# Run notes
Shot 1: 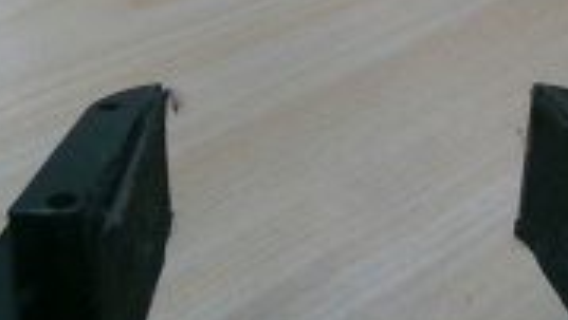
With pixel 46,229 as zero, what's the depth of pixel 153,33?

110 mm

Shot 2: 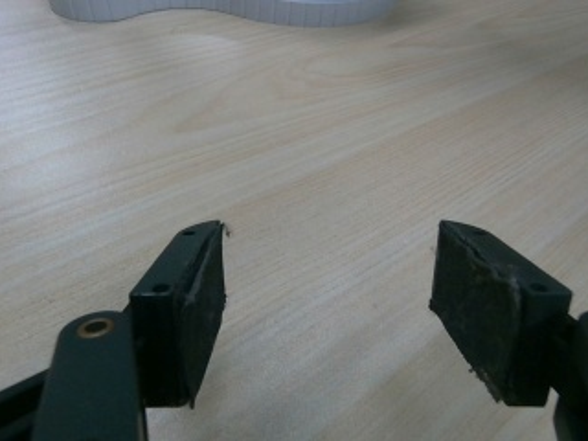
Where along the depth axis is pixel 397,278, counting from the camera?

135 mm

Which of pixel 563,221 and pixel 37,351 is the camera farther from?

Pixel 563,221

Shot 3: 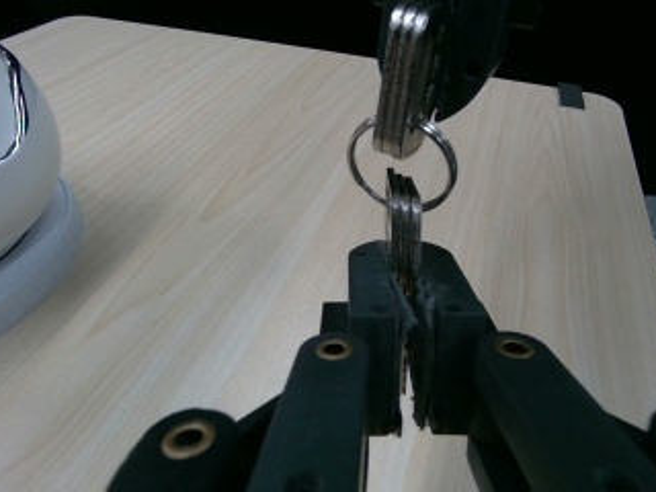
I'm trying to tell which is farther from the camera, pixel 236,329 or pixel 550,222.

Pixel 550,222

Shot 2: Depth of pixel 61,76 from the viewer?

195 mm

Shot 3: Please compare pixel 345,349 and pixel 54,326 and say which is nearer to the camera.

Pixel 345,349

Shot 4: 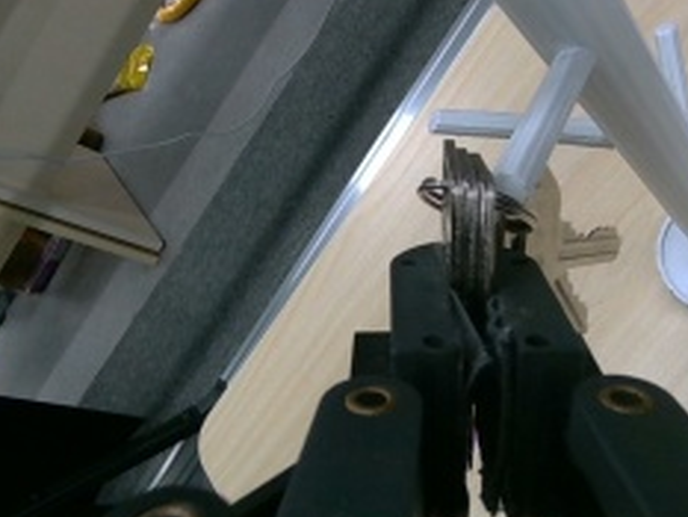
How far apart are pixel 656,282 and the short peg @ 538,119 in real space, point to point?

222 mm

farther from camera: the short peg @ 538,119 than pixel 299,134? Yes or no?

No

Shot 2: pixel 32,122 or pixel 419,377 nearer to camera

Pixel 419,377

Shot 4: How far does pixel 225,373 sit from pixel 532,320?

1360 mm

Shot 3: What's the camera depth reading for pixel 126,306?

215 mm

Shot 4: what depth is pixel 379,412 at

71 mm

